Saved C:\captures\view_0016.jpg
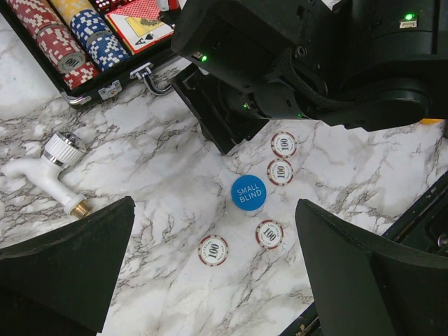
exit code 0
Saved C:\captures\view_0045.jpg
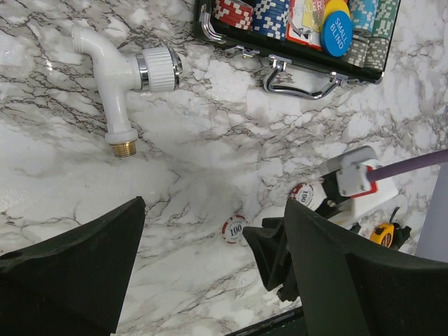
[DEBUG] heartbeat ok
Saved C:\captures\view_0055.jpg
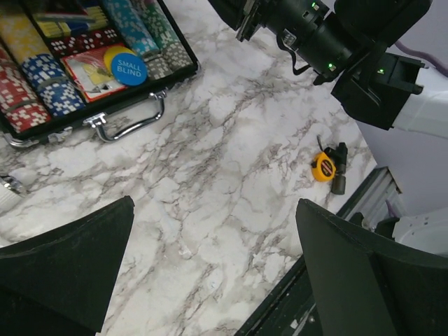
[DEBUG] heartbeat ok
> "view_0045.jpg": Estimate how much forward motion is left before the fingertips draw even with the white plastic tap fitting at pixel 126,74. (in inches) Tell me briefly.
About 5.0 in along the axis.
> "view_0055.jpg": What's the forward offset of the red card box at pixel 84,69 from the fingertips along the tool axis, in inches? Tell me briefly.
10.2 in forward.
